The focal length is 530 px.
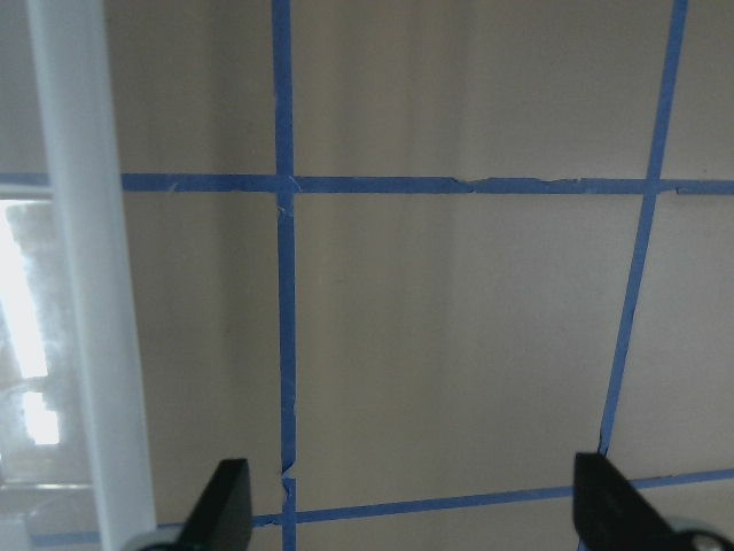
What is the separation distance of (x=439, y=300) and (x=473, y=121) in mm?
115

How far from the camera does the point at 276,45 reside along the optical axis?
0.954 ft

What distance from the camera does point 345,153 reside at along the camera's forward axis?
0.31 meters

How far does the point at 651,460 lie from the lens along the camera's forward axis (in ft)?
1.40

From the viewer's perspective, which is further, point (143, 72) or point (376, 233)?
point (376, 233)

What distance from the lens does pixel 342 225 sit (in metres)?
0.33

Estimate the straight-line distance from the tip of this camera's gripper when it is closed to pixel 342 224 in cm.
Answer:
19.1

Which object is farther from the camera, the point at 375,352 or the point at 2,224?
the point at 375,352

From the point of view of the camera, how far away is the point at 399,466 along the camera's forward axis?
1.274ft

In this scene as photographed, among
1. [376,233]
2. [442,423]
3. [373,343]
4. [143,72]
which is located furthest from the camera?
[442,423]

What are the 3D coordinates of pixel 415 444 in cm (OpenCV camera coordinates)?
(3.3, 12.2, 38.5)

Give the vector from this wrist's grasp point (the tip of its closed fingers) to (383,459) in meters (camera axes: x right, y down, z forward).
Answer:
(-0.002, 0.075, 0.224)

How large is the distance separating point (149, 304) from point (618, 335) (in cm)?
32.0

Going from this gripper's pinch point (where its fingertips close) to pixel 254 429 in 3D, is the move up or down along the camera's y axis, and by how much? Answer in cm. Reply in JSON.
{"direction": "down", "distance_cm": 4.6}

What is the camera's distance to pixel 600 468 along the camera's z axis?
0.434 ft

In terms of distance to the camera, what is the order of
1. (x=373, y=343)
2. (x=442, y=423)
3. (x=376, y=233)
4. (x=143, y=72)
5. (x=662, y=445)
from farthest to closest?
(x=662, y=445) → (x=442, y=423) → (x=373, y=343) → (x=376, y=233) → (x=143, y=72)

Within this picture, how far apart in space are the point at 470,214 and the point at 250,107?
5.80 inches

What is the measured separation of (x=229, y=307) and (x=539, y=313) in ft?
0.68

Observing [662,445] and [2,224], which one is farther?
[662,445]

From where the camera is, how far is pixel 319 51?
29.5 centimetres

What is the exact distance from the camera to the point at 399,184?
0.33 m

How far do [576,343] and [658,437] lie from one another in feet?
0.40

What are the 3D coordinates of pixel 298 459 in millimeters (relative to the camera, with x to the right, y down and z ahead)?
(-49, 129, 373)

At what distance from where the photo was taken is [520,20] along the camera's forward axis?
0.31 metres

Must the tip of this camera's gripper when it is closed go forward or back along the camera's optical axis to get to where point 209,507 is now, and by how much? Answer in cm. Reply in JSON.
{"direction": "back", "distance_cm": 4.1}

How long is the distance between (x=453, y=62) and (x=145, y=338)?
9.75 inches

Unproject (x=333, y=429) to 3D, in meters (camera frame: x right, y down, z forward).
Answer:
(-0.025, 0.107, 0.370)
